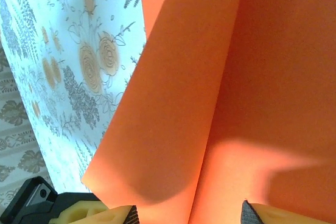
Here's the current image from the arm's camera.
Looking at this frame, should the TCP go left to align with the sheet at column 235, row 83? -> no
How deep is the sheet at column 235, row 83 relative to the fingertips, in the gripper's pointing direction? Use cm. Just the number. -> 1.9
